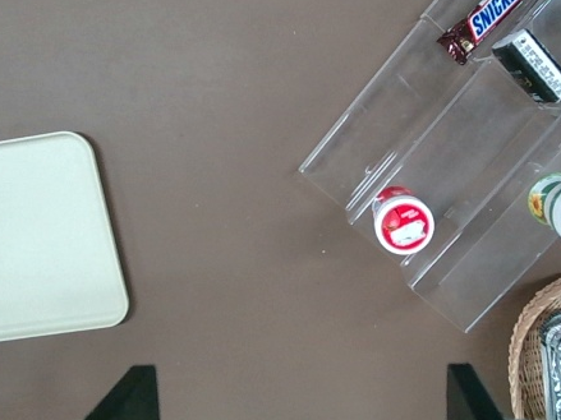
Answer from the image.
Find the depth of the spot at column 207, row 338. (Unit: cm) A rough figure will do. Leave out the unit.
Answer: 67
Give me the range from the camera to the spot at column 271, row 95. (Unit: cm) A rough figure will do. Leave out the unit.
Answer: 59
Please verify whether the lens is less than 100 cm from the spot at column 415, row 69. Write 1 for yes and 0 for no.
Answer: 1
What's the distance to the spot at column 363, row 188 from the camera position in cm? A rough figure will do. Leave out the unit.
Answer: 60
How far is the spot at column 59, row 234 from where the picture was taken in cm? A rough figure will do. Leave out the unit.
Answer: 66
